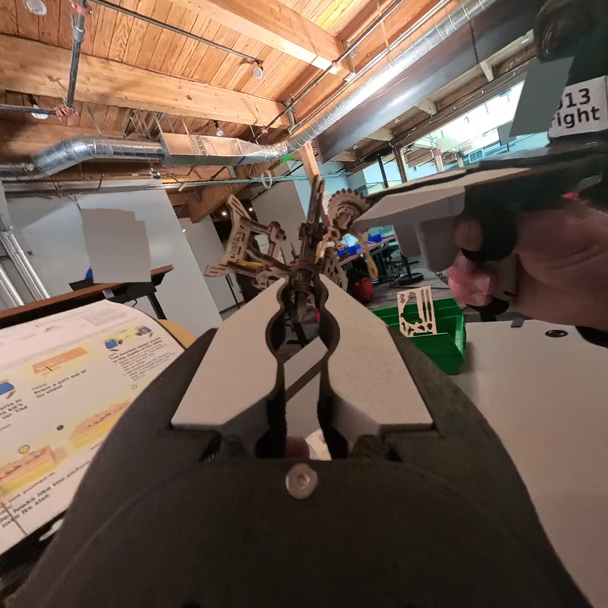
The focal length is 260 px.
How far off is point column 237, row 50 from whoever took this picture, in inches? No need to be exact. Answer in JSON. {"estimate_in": 119}
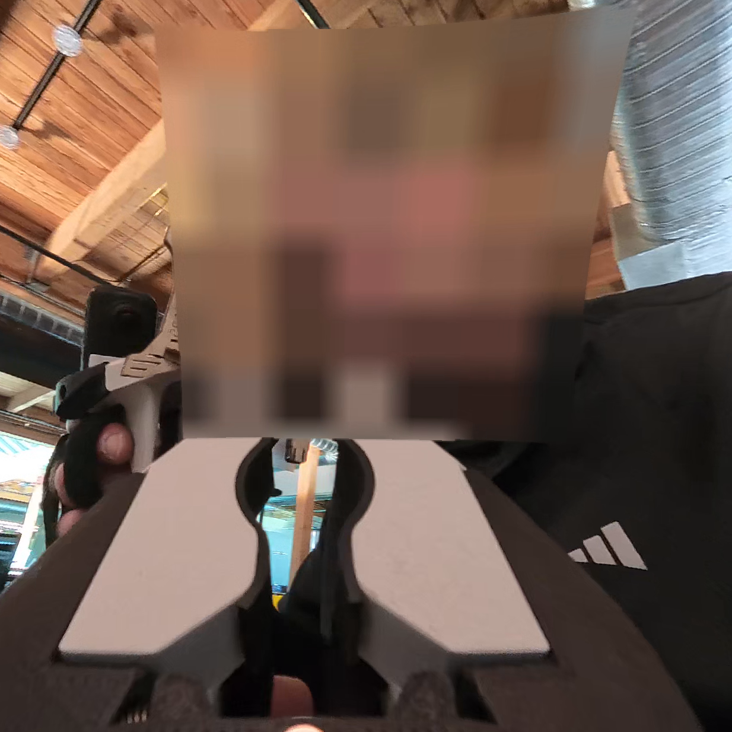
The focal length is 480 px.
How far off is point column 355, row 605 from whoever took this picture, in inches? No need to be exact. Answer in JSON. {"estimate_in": 3}
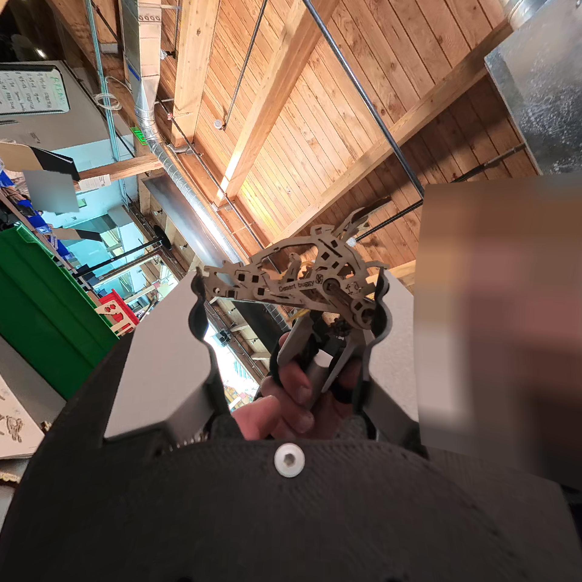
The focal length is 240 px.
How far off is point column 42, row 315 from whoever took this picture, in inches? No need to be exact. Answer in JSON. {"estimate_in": 14}
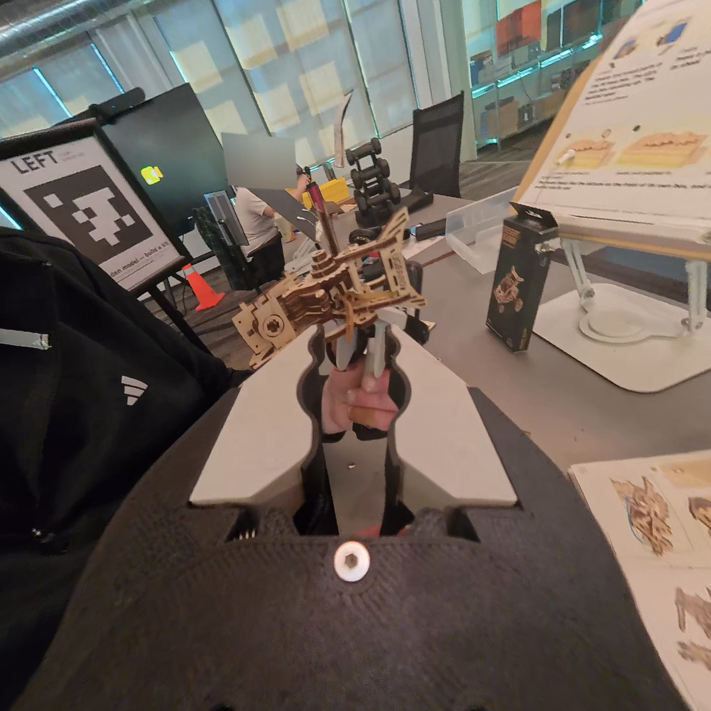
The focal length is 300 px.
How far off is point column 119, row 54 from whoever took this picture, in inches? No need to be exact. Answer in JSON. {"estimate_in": 132}
